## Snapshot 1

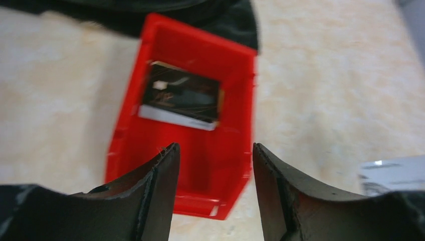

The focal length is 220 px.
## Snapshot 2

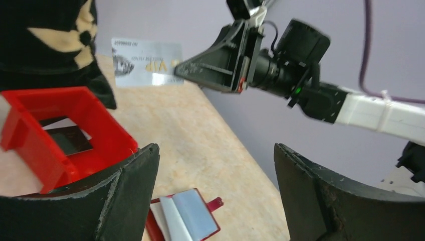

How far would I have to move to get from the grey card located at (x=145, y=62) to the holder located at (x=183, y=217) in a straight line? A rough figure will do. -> Approx. 290 mm
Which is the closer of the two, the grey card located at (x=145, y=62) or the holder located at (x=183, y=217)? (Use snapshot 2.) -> The grey card
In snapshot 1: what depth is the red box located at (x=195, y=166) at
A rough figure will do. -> Approx. 255 mm
